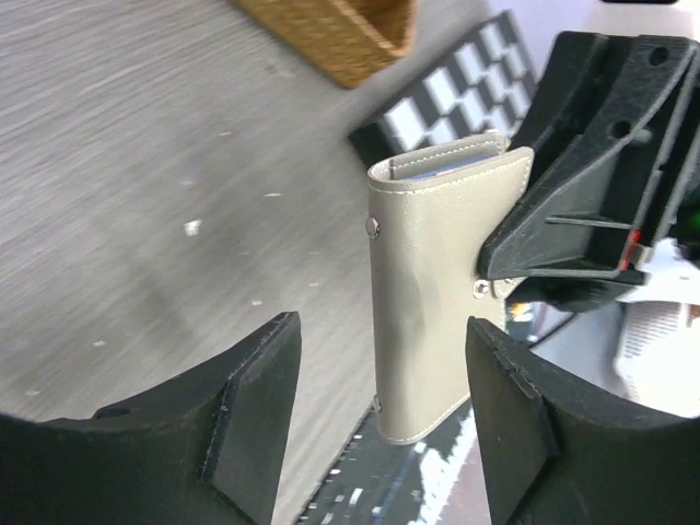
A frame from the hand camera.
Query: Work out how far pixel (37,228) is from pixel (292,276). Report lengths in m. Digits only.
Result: 0.152
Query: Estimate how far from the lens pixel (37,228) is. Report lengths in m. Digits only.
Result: 0.242
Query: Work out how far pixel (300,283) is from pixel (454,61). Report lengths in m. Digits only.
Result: 0.274
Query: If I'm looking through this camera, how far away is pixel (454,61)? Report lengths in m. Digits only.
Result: 0.452
